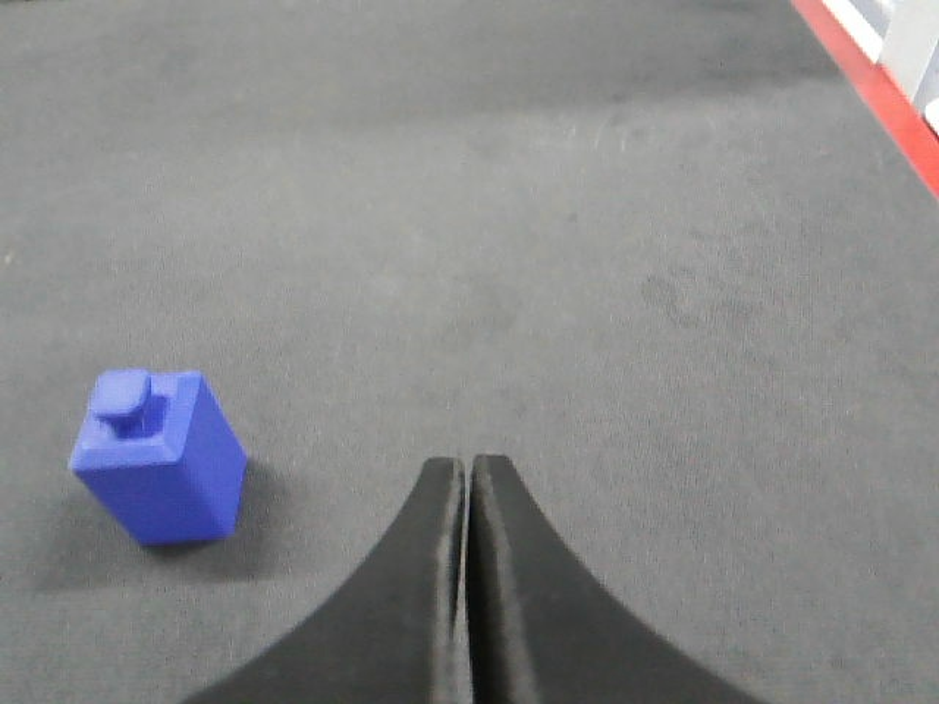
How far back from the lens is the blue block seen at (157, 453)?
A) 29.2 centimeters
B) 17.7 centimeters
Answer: A
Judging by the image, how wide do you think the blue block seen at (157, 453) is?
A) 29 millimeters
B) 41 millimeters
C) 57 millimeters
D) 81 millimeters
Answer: D
